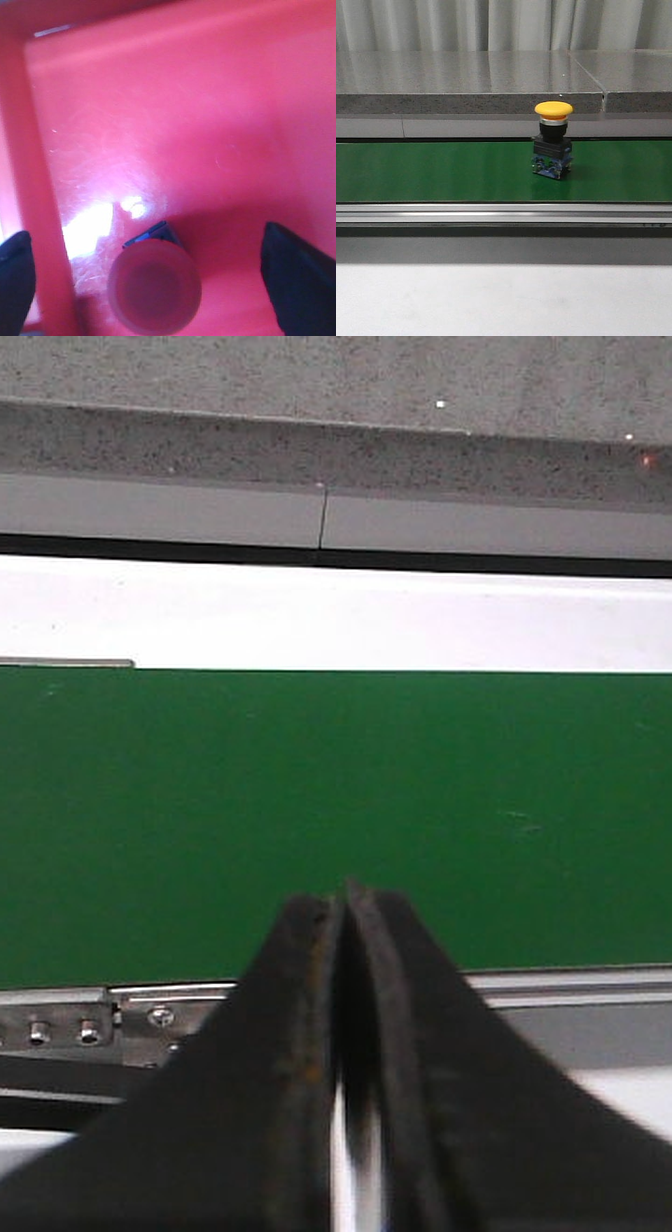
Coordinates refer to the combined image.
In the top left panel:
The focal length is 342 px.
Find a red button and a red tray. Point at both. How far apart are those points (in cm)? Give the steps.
Red button: pixel (154, 287), depth ~ 13.5 cm
Red tray: pixel (203, 126), depth ~ 21.4 cm
Offset across the image ~ 7.8 cm
Depth offset = 21.4 - 13.5 = 7.9 cm
Total distance = sqrt(offset across the image**2 + depth offset**2) = sqrt(7.8**2 + 7.9**2) = 11.1 cm
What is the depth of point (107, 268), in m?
0.212
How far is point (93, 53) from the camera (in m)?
0.223
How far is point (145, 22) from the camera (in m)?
0.220
